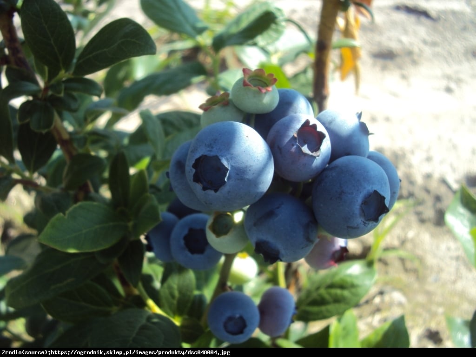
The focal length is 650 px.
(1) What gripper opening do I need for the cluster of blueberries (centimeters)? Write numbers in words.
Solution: Five centimetres.
